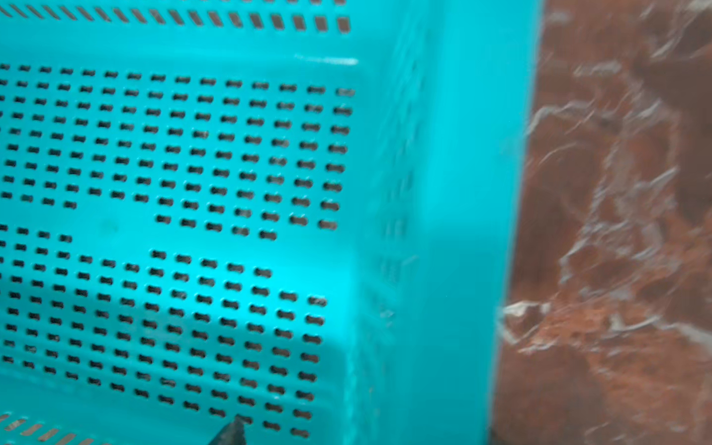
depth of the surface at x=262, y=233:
17 centimetres
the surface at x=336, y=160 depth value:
17 centimetres
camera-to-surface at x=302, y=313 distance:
16 centimetres
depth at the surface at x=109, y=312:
18 centimetres
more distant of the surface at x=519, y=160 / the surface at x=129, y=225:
the surface at x=129, y=225
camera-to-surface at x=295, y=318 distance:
16 centimetres
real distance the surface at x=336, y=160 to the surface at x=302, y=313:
7 centimetres
